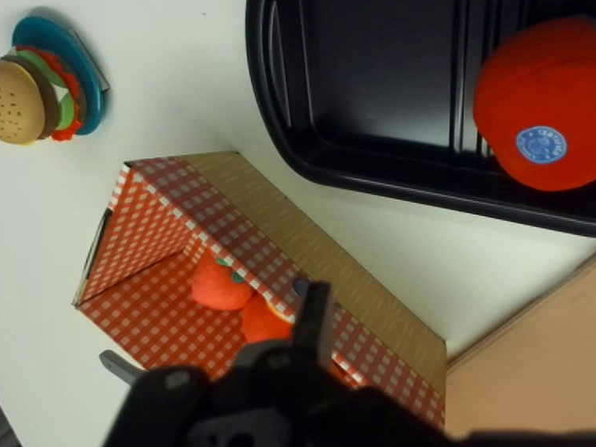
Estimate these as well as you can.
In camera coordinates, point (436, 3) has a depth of 12.5 in.
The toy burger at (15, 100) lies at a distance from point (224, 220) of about 8.2 in.
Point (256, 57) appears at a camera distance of 14.5 in.
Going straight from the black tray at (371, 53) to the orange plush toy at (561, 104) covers 5.9 in.
